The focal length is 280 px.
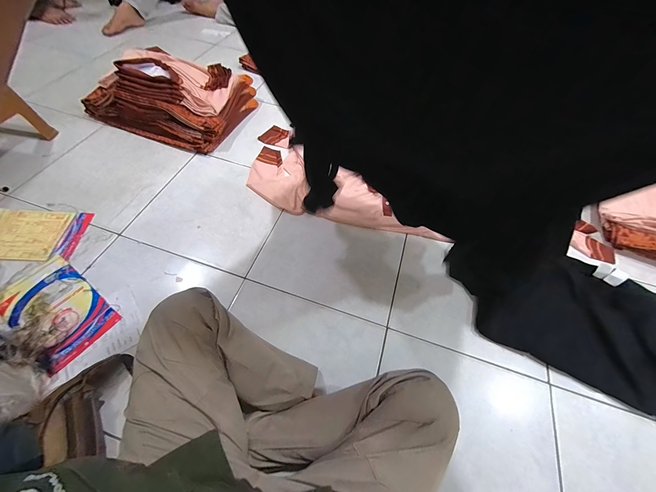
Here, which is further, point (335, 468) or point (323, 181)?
point (323, 181)

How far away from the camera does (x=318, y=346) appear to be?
0.67 meters

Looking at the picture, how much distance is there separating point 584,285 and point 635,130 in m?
0.46

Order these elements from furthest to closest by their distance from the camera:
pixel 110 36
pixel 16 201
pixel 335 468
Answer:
pixel 110 36 → pixel 16 201 → pixel 335 468

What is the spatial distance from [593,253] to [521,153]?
60.1cm

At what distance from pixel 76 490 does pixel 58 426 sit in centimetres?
44.1

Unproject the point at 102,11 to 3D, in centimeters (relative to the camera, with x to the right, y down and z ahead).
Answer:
(-128.0, -133.3, 156.2)

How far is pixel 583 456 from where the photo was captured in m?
0.59

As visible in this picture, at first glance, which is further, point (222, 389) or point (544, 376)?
point (544, 376)

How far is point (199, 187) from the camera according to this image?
3.061 feet

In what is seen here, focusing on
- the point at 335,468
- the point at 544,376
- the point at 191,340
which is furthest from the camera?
the point at 544,376

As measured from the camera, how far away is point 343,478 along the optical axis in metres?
0.40

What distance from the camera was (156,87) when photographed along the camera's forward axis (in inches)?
37.54

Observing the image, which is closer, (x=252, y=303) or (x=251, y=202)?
(x=252, y=303)

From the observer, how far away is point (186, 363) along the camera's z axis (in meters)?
0.47

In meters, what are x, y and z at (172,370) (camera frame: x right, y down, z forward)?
(-0.256, 0.205, 0.452)

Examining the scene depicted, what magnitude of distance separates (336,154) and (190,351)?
485mm

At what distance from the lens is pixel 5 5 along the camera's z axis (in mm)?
158

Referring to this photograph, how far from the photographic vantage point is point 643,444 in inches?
23.92

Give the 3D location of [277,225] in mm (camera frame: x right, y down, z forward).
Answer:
(-159, -64, 858)

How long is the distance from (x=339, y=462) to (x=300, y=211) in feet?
2.10

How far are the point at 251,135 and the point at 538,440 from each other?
1.26 meters

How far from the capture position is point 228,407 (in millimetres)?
480
